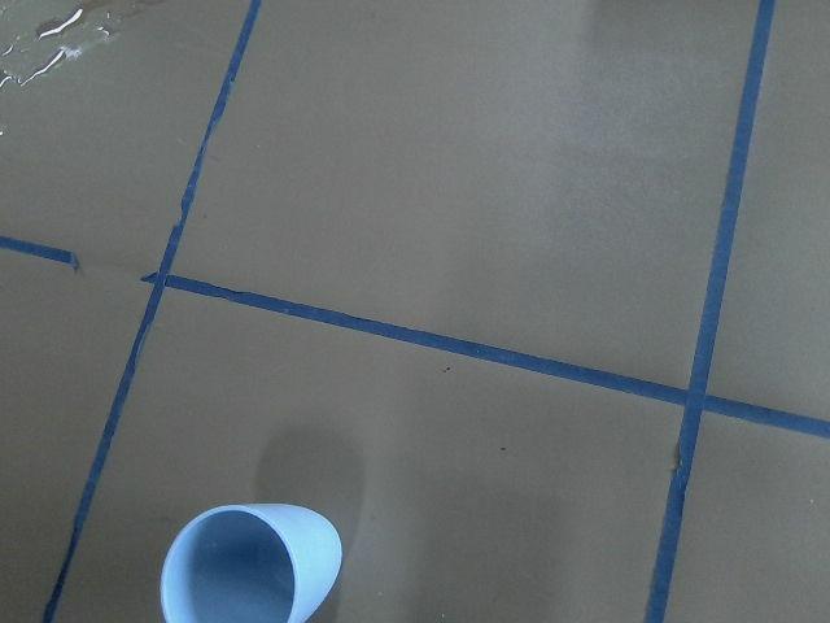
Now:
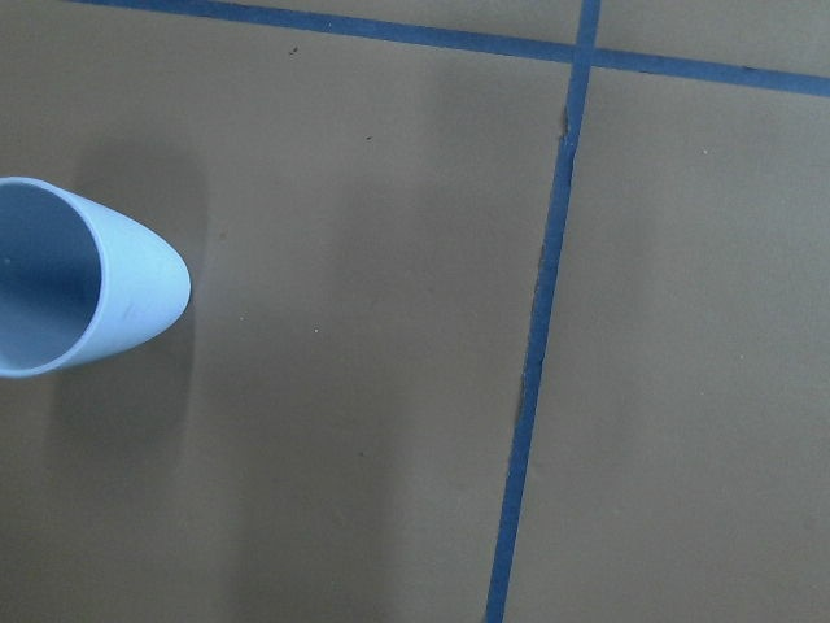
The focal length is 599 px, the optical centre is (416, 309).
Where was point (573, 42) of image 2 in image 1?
[686, 387]
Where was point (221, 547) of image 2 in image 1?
out of view
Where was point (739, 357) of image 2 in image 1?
out of view
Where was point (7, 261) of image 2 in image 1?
[212, 545]
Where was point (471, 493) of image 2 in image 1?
out of view
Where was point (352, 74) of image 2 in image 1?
[492, 394]
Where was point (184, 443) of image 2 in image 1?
out of view
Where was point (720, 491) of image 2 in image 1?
out of view
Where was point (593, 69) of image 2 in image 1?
[704, 413]
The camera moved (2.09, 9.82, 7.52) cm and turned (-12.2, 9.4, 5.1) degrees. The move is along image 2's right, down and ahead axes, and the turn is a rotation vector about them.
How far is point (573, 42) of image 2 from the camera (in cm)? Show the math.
Same point in image 1: (686, 387)
Lens distortion: small
With the camera's turn undone = (686, 387) rotated by (12.2, -9.4, -5.1) degrees = (575, 239)
Shift in y = 239 - 42 = 197 px
Pixels from centre = 239 - 309 = -70 px
Depth = (focal length * move down - pixels from centre * move ahead) / shift = (599 * 9.82 - (-70) * 7.52) / 197 = (5882.18 - (-526.4)) / 197 = 6408.58 / 197 = 32.5 cm
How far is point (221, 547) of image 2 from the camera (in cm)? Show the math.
Same point in image 1: out of view, so can't triangulate
Depth: about 33.8 cm
